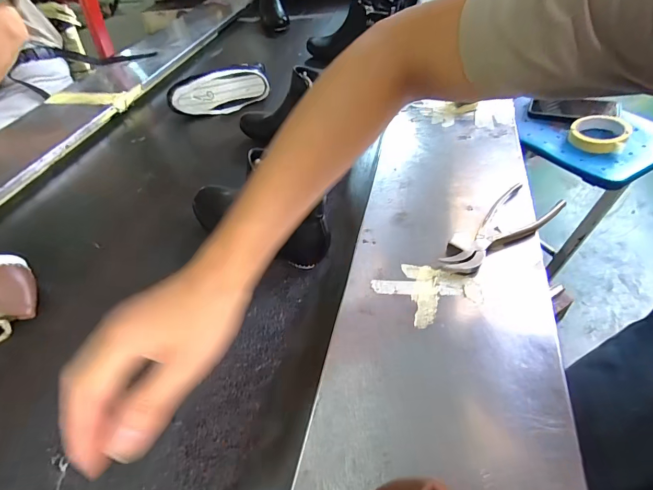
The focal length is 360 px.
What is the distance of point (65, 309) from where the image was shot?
1.668 ft

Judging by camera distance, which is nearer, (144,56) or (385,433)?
(385,433)

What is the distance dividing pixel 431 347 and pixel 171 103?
793 millimetres

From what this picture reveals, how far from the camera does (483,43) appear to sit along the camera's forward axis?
263mm

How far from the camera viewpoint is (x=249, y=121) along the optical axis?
73.7 centimetres

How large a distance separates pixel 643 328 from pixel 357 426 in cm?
42.6

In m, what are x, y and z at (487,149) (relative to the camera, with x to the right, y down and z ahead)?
(0.267, -0.159, 0.605)

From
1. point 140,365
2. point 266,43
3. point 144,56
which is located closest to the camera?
point 140,365

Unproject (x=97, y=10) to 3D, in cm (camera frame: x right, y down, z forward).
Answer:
(-66.5, -68.0, 105.9)

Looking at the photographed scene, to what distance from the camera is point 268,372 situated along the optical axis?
0.41 metres

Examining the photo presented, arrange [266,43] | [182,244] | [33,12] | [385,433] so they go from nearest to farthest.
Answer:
1. [385,433]
2. [182,244]
3. [33,12]
4. [266,43]

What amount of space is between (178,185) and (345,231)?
1.160ft

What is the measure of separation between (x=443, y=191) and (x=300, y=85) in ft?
1.05

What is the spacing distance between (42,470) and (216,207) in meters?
0.38

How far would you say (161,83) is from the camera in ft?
3.26

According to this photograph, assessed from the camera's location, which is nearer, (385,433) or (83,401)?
(83,401)

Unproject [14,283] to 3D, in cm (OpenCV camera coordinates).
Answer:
(-42.4, 5.3, 49.6)

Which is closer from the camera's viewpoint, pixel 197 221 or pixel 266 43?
pixel 197 221

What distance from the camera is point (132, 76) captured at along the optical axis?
46.15 inches

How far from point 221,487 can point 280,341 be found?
152mm

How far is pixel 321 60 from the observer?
107.3cm

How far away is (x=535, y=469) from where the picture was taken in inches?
11.54

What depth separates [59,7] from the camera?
41.82 inches
